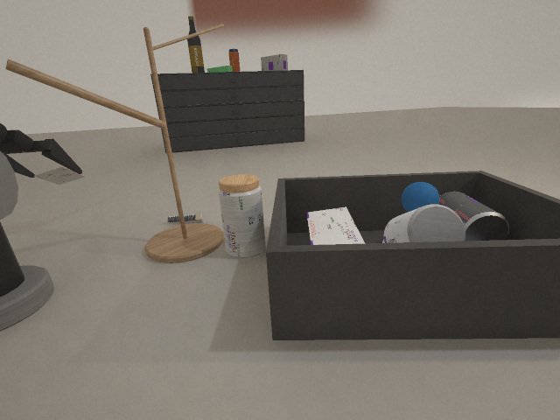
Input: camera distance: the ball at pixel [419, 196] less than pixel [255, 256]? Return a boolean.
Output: True
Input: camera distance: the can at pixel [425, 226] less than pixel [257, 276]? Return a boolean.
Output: True
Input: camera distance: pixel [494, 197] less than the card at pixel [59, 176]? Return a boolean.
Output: True
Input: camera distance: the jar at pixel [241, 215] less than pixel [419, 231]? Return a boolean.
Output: False
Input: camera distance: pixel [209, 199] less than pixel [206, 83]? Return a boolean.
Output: True
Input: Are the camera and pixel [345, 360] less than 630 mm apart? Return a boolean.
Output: True
